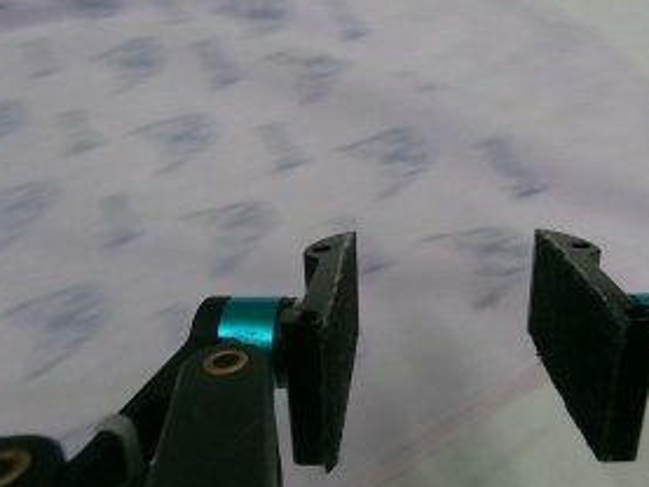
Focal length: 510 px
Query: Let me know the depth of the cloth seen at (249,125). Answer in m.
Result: 0.20 metres, roughly.
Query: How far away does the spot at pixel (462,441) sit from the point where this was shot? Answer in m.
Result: 0.13 metres from the camera.
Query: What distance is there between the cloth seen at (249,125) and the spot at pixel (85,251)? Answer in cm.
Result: Best guess: 7 centimetres.
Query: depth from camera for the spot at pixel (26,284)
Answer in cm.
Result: The camera is 18 centimetres from the spot at pixel (26,284).
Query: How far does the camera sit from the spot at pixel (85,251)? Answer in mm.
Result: It's about 179 millimetres away.
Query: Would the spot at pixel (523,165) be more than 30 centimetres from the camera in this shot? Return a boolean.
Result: false
